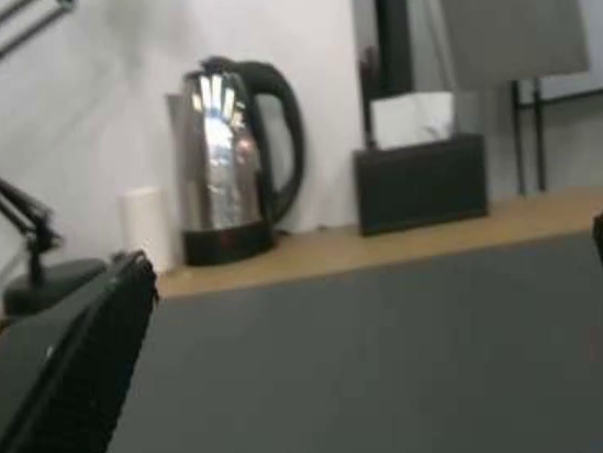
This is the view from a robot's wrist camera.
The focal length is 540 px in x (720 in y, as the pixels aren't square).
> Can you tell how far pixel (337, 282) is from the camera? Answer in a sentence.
Pixel (337, 282) sits about 617 millimetres away.
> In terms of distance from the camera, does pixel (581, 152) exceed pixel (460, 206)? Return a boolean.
True
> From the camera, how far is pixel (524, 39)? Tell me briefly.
1794 millimetres, roughly.
